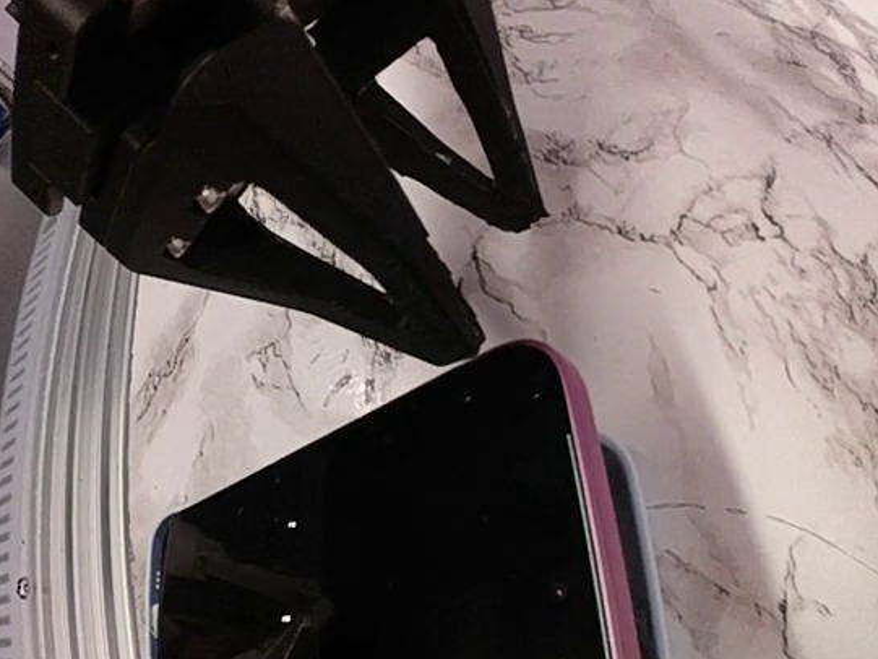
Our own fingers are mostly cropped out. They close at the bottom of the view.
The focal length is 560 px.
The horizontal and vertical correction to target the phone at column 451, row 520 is 1 mm left and 24 mm up.
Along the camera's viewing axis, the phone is 94 mm out.
